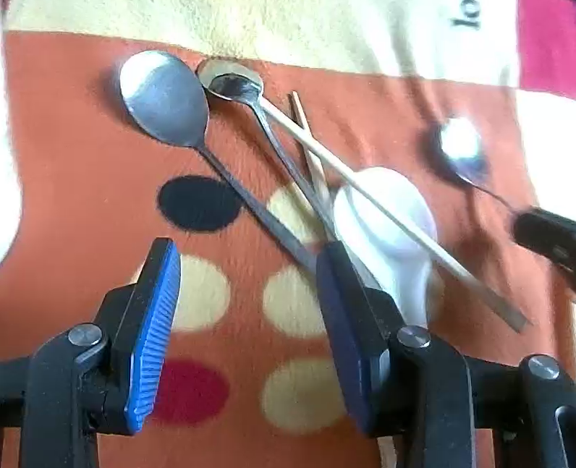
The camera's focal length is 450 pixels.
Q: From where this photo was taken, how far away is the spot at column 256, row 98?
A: approximately 21.4 cm
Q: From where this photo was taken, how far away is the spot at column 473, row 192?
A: approximately 24.7 cm
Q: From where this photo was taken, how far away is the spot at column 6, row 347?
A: approximately 14.7 cm
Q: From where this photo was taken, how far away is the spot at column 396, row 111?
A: approximately 25.1 cm
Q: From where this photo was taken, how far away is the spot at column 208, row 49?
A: approximately 22.6 cm
